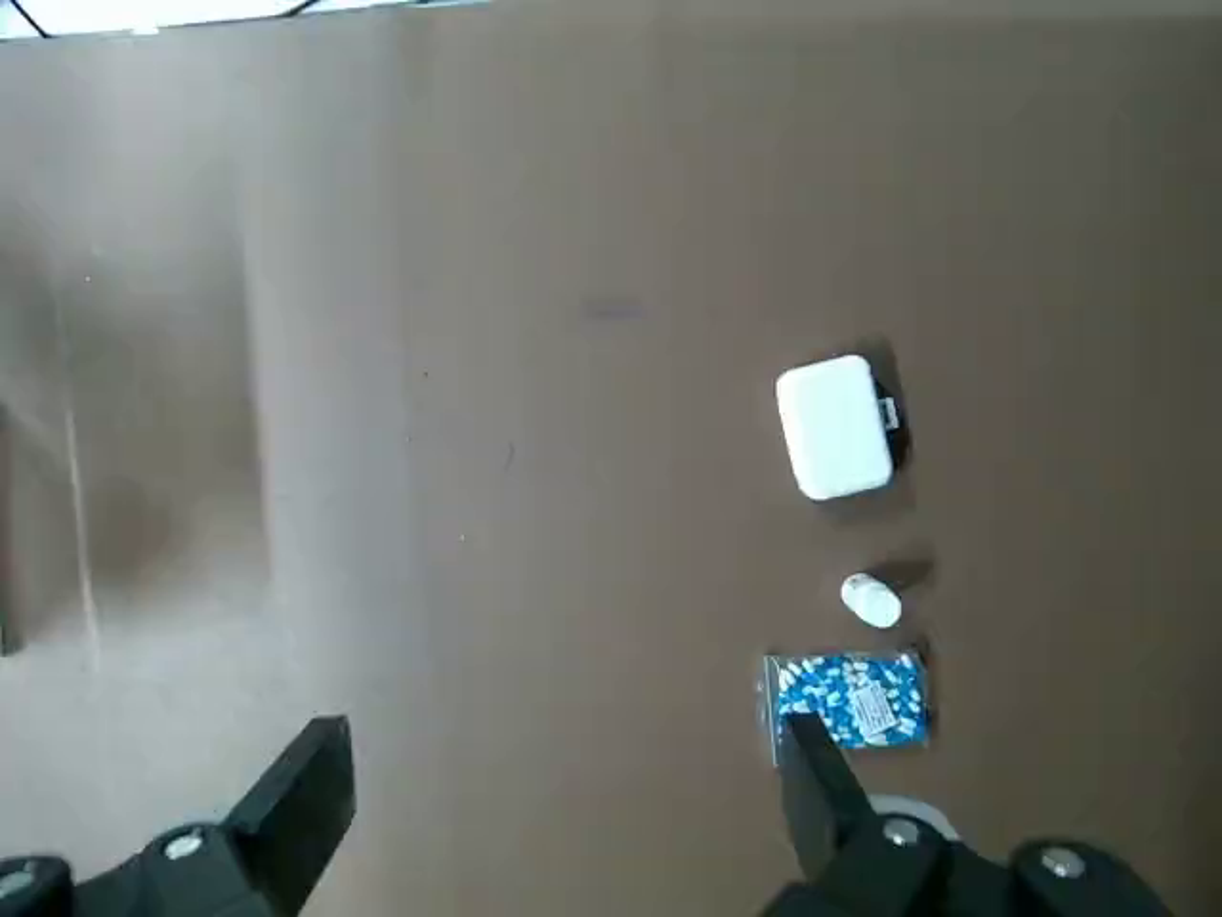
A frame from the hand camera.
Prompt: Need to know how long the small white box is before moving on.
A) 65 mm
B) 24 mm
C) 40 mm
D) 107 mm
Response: D) 107 mm

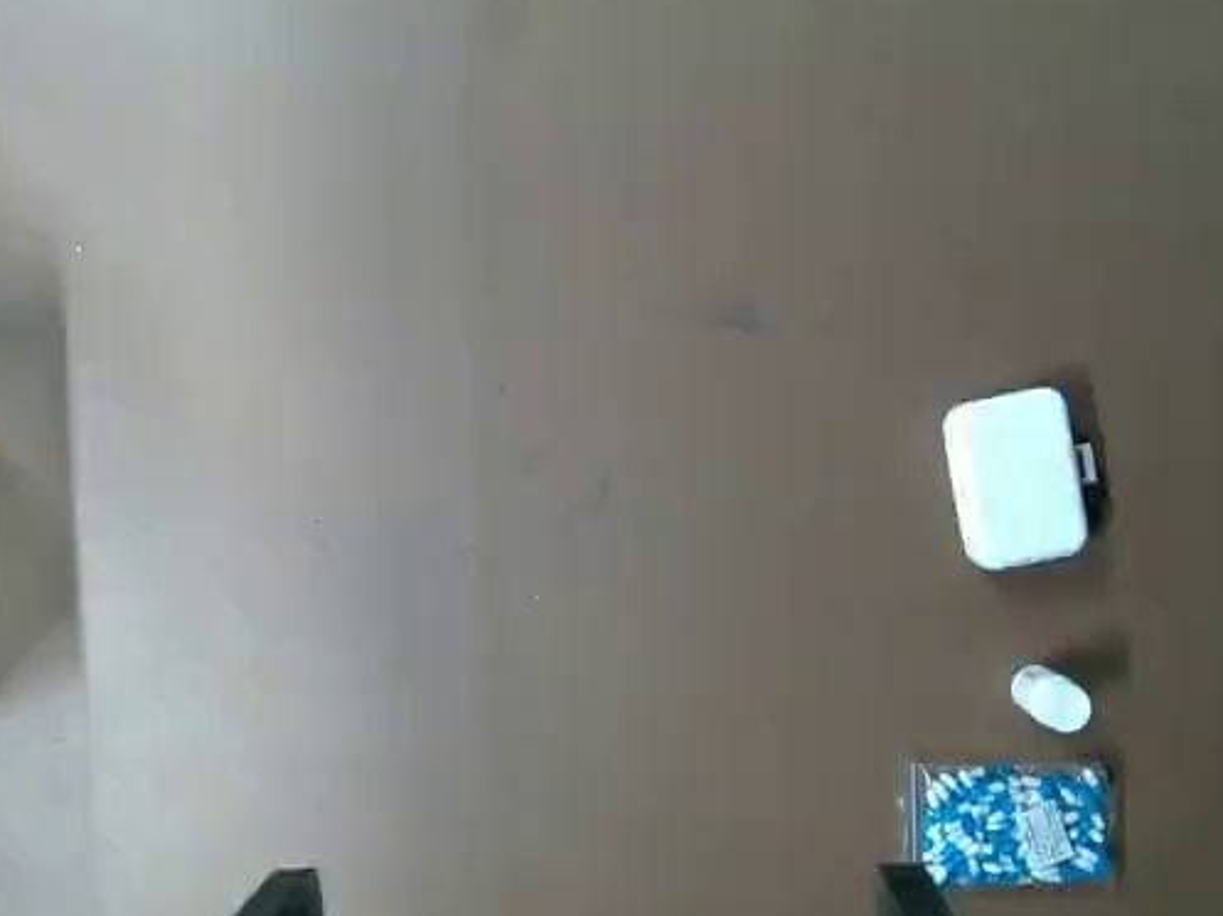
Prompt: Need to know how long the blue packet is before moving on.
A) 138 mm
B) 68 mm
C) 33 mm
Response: A) 138 mm

